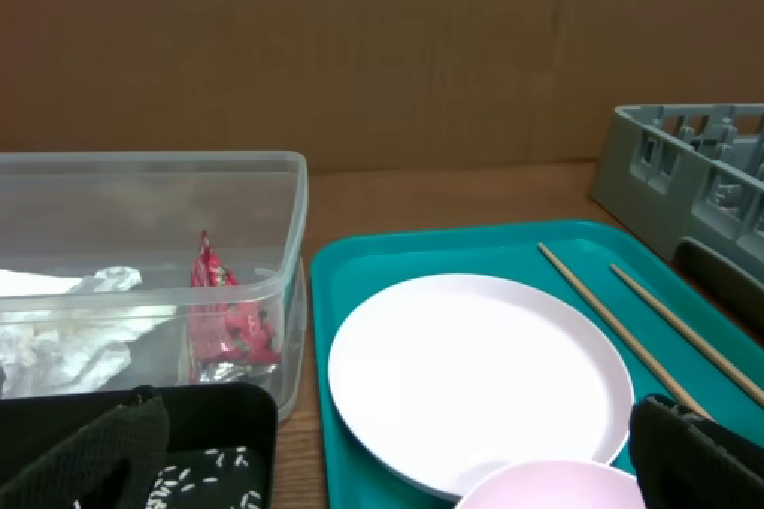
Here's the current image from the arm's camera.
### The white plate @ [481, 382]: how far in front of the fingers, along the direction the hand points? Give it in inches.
around 6.6 inches

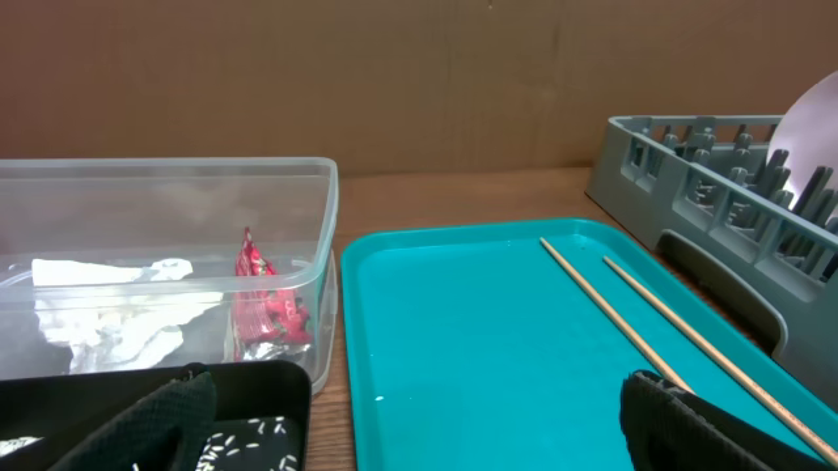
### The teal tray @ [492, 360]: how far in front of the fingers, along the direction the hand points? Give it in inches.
around 6.9 inches

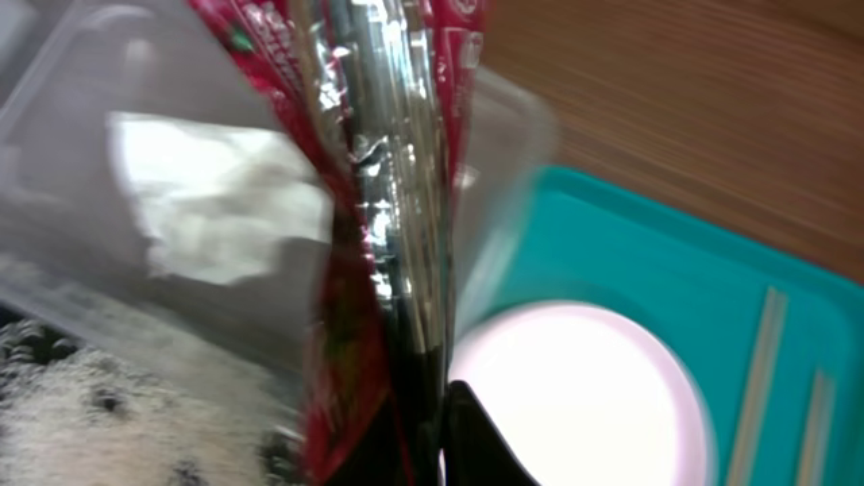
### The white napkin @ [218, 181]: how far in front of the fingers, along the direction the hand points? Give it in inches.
around 6.5 inches

